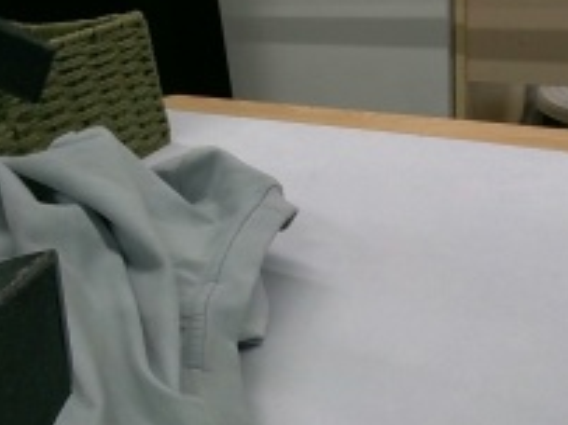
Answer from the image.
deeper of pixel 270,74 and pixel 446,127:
pixel 270,74
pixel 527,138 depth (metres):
0.487
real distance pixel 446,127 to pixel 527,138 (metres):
0.078
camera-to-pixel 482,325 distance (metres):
0.286
